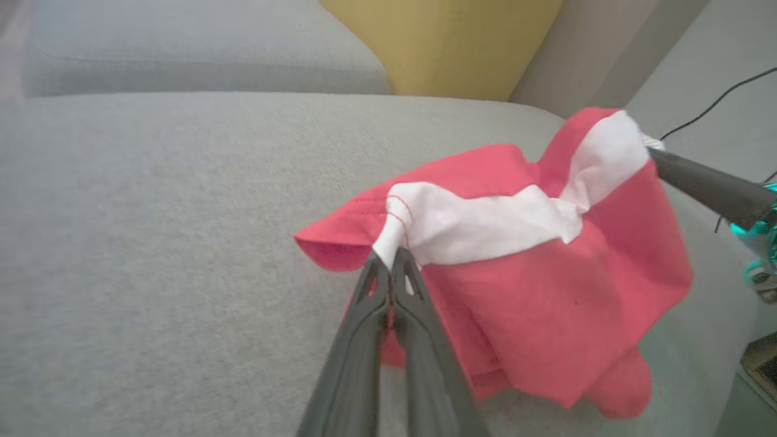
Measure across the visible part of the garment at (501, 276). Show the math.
Physical size: about 12.1 cm
Edges: (460, 154), (542, 395)
Size in pixels = sqrt((542 - 460)^2 + (395 - 154)^2) = 255 px
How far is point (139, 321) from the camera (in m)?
0.130
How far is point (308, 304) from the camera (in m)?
0.159
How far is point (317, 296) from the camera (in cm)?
16.4
